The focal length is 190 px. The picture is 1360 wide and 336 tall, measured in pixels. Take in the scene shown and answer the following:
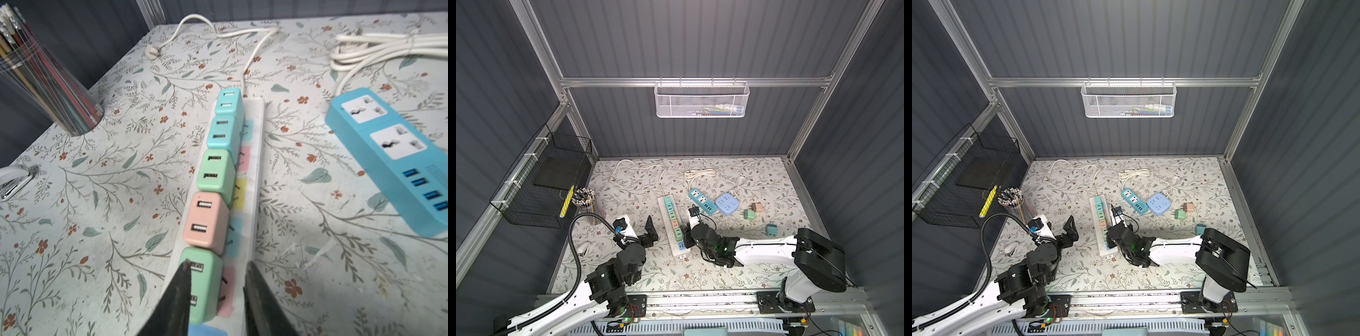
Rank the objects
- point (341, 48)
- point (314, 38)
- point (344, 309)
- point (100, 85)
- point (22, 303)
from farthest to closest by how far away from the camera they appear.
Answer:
1. point (100, 85)
2. point (314, 38)
3. point (341, 48)
4. point (22, 303)
5. point (344, 309)

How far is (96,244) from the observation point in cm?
24.2

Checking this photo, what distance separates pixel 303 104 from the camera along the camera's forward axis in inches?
11.31

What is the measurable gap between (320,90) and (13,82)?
0.480 metres

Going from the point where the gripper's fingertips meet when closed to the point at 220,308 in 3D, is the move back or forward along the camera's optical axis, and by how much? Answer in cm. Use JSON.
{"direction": "forward", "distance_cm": 5.8}

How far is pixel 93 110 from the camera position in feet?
1.213

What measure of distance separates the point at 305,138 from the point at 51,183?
420 millimetres

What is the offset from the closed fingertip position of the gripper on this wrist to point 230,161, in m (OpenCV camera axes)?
(0.009, -0.055, 0.084)

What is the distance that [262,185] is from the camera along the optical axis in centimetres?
23.4

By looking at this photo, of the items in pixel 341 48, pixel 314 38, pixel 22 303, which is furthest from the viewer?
pixel 314 38

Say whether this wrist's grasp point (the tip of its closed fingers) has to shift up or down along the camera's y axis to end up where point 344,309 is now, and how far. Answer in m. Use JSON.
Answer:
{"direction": "down", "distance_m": 0.062}

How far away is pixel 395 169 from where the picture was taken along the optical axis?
0.595 feet

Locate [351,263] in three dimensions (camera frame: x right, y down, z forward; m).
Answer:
(0.116, 0.081, 0.178)

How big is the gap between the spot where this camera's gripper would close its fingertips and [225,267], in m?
0.080

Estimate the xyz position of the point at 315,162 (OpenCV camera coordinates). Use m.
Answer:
(0.112, -0.007, 0.235)

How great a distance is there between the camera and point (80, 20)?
44.4 centimetres

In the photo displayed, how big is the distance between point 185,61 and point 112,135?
22.9cm

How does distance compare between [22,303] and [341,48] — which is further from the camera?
[341,48]

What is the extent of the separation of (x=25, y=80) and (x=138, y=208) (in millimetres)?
264

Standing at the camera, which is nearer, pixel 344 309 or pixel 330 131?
pixel 344 309

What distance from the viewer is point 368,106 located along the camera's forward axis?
0.222 meters

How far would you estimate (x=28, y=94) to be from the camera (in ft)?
0.986

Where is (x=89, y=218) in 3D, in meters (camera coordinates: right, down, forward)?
(-0.194, 0.067, 0.266)

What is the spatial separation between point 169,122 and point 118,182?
0.126m

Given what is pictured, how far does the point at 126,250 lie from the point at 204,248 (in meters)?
0.141

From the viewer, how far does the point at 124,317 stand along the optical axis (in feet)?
0.634

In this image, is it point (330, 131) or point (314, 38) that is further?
point (314, 38)
